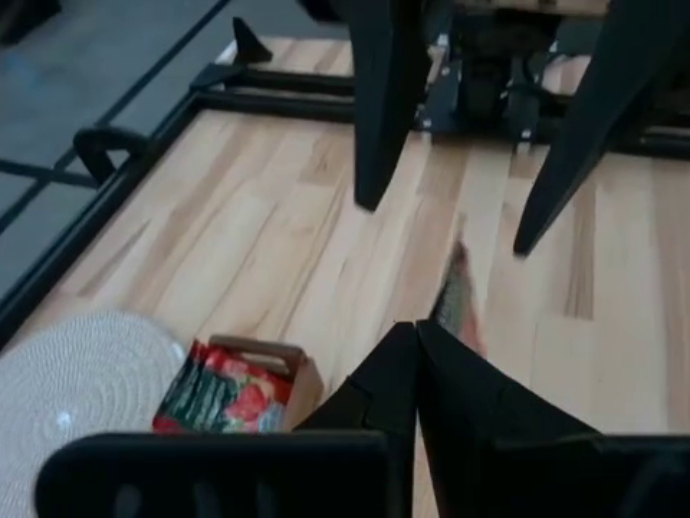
Query: Given 0.83 m, is the spot at (x=401, y=209) nearer the camera than that?
A) No
B) Yes
Result: B
Query: Along the viewing direction, how far away is the spot at (x=680, y=161)?
A) 0.46 m
B) 0.82 m
Result: A
Query: Could you check if the spot at (x=9, y=38) is closer to the camera than 1 m?
A) Yes
B) No
Result: B
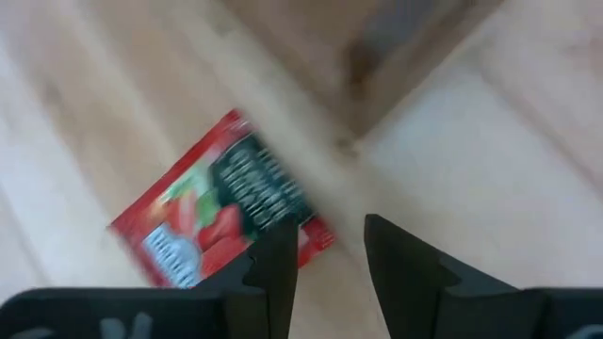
Query: Given 0.09 m, is the spot at (x=344, y=226) nearer the camera than that?
A) Yes
B) No
Result: B
Query: Along the viewing direction, how far away is the spot at (x=217, y=135)?
A) 0.26 m
B) 0.13 m
Result: B
Query: Could you check if the spot at (x=143, y=21) is closer to the camera than 0.2 m?
A) No
B) Yes
Result: B
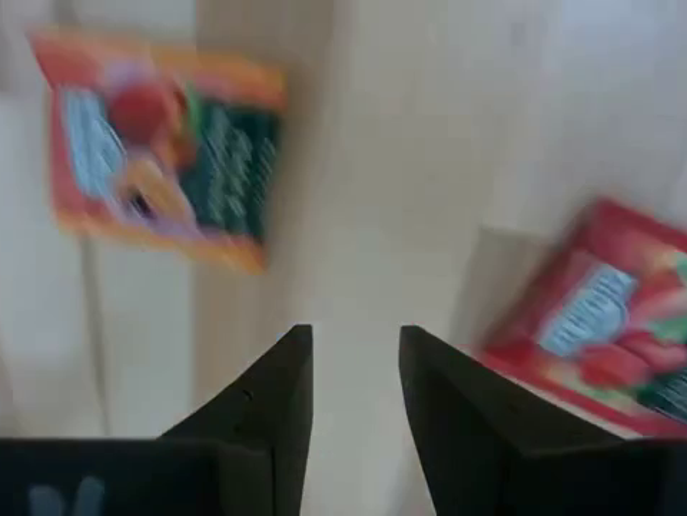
Query: Given 0.3 m, is the spot at (x=583, y=185) nearer the camera than that?
A) Yes
B) No
Result: A
Query: Along the viewing direction, how far away is the spot at (x=631, y=50)?
A) 0.07 m
B) 0.04 m
C) 0.20 m
D) 0.12 m
Result: D
Query: Could you check if the spot at (x=430, y=63) is closer to the camera than 0.08 m?
A) No
B) Yes
Result: A
